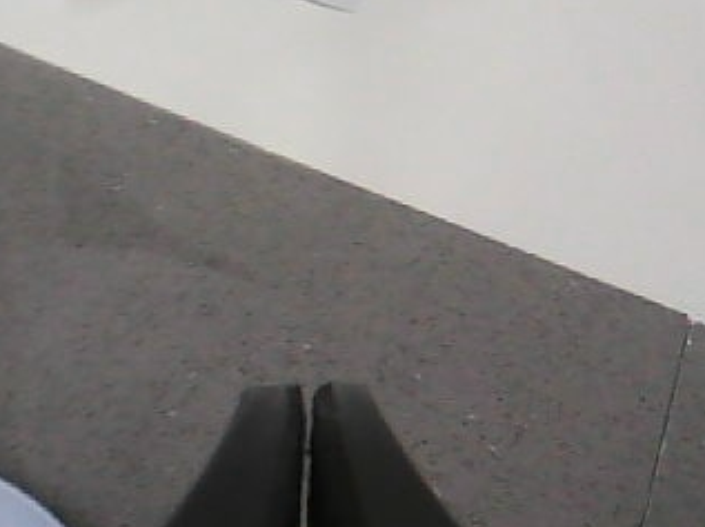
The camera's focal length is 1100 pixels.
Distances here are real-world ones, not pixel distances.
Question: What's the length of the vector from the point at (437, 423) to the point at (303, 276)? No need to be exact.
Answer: 11 centimetres.

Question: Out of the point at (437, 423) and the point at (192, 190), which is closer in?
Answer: The point at (437, 423).

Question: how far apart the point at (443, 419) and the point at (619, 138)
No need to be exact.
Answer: 17 centimetres.

